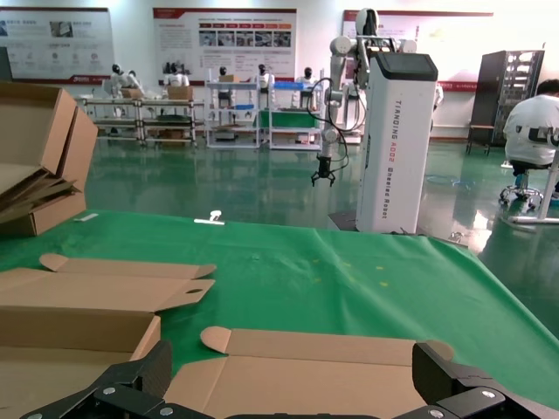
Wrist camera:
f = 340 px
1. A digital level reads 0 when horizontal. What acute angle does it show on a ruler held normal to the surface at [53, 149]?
0°.
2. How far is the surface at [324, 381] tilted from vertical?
85°.
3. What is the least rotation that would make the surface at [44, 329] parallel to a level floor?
80°.
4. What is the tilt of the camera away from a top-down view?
69°.
